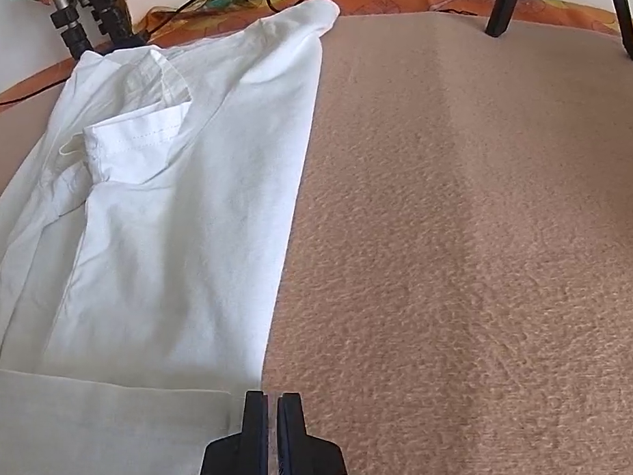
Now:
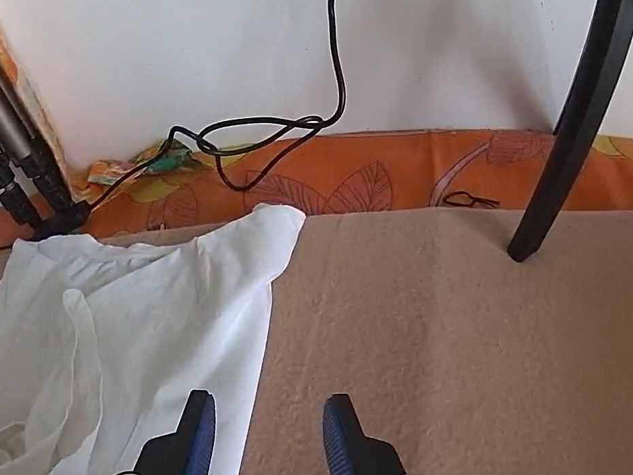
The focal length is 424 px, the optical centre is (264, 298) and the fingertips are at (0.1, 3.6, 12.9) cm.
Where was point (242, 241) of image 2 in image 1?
[299, 13]
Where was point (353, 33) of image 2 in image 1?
out of view
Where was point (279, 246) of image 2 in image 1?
[326, 13]
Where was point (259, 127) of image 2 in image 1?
out of view
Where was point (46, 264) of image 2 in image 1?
[113, 66]
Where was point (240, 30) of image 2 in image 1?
out of view
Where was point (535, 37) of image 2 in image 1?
out of view
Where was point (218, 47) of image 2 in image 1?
out of view
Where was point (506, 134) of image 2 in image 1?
out of view
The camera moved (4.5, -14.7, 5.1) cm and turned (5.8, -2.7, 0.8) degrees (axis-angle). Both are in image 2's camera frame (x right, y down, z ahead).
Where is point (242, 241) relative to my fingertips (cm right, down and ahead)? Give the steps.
In image 1: (299, 13)
Lens distortion: too large to triangulate
Depth by eye ≈ 21.4 cm
Right of the camera = (x - centre x) × depth / focal length = (242 - 264) × 21.4 / 424 = -1.1 cm
Down from the camera = (y - centre y) × depth / focal length = (241 - 298) × 21.4 / 424 = -2.9 cm
Offset = (right, down, depth) - fingertips = (-1.1, -2.9, 21.4) - (0.1, 3.6, 12.9) = (-1.2, -6.5, 8.5) cm
Between the fingers? no
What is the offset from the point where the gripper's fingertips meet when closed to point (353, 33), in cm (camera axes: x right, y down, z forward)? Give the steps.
In image 1: out of view, so can't triangulate
Depth by eye ≈ 22.3 cm
Right of the camera ≈ 5.5 cm
Down from the camera ≈ -16.7 cm
Offset = (right, down, depth) - fingertips = (5.5, -16.7, 22.3) - (0.1, 3.6, 12.9) = (5.4, -20.3, 9.4) cm
Between the fingers? no
